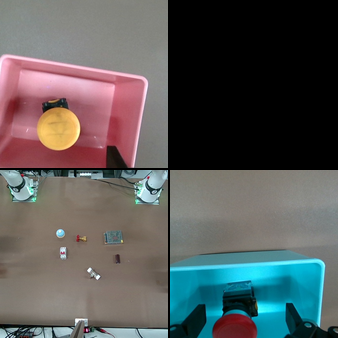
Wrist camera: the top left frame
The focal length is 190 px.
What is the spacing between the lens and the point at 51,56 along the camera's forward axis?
0.789 ft

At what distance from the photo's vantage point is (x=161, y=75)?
0.267 m

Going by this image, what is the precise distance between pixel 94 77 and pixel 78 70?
0.047 metres

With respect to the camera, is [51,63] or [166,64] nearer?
[51,63]

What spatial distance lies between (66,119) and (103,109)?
0.098 m

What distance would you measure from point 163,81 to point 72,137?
164 millimetres

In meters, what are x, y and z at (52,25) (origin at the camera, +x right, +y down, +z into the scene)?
(-0.041, -0.075, 0.239)

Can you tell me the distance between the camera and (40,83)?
23.8 cm

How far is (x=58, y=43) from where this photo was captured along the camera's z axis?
0.241 meters

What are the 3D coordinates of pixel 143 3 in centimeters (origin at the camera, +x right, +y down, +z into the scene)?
(7.9, -10.9, 25.8)

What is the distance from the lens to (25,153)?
205 millimetres

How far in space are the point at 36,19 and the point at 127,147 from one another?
0.186m

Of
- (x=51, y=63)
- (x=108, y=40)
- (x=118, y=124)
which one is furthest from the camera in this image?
(x=108, y=40)

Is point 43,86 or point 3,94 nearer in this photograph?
point 3,94

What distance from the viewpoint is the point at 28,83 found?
0.773 feet

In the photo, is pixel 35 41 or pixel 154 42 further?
pixel 154 42

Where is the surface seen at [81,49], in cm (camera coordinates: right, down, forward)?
(-0.4, -4.5, 24.7)

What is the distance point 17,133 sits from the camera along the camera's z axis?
23.6 centimetres

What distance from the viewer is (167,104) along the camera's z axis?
0.271 metres

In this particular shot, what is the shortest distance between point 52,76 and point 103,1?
11.9 centimetres

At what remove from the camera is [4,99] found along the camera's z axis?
183 mm

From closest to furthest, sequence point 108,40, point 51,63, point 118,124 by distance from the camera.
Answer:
point 51,63 → point 118,124 → point 108,40

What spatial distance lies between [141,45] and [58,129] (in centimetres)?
16.6
